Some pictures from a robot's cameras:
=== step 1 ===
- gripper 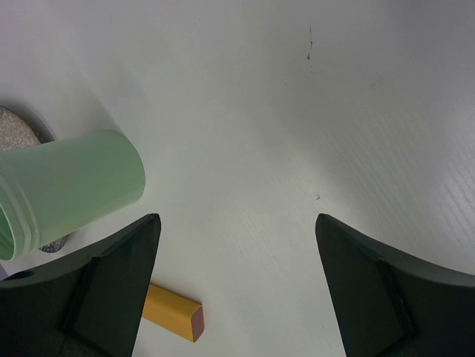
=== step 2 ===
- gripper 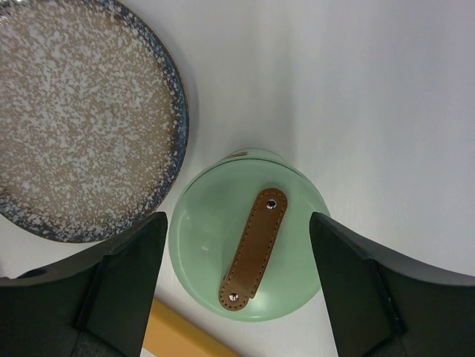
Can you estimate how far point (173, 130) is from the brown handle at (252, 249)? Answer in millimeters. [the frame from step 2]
About 196 mm.
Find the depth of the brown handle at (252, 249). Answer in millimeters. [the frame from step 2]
About 164 mm.
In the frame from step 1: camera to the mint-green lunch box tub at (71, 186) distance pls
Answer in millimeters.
About 294 mm.
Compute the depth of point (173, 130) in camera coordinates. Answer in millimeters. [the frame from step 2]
About 317 mm.
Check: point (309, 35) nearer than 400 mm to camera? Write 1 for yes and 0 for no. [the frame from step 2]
1
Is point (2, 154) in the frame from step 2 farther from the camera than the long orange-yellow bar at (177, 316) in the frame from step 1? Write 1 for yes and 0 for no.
0
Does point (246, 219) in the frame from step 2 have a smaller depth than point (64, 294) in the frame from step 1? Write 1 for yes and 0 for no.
0
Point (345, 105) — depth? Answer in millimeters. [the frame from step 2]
About 313 mm.
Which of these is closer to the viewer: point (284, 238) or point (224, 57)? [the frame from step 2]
Point (284, 238).
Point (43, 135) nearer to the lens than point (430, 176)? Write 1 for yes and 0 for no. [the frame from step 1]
0
